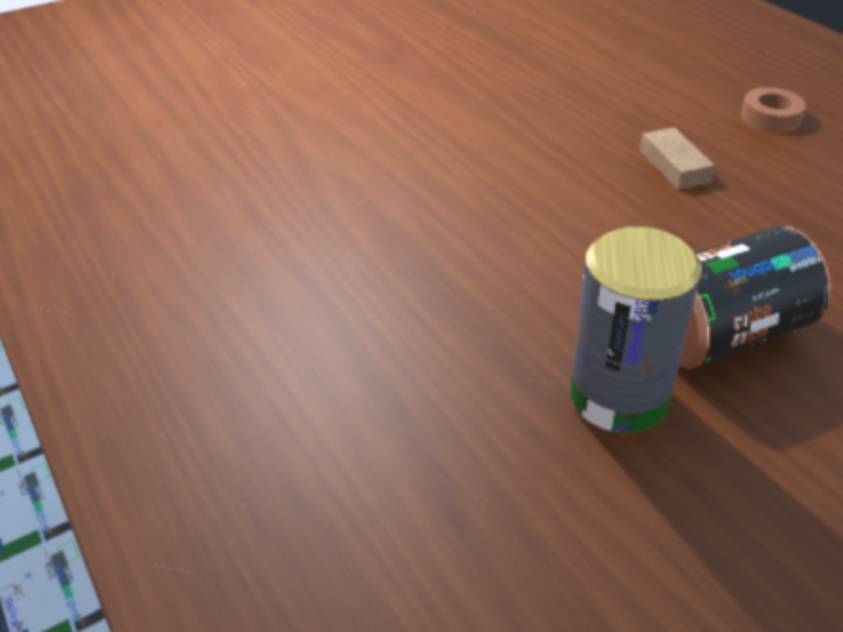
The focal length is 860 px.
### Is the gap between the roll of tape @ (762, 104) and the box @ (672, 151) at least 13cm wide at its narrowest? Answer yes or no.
No.

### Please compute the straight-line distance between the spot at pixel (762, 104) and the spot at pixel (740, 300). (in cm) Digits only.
39

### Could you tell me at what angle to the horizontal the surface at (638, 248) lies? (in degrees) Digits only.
0

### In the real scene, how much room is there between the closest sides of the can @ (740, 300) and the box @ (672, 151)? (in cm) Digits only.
13

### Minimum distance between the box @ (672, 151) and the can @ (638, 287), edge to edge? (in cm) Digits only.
23

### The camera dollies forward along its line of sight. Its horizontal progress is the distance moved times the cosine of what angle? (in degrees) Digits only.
42

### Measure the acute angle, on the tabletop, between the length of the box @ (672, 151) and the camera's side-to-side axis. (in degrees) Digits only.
72

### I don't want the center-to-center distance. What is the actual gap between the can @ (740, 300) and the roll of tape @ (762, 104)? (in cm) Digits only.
24

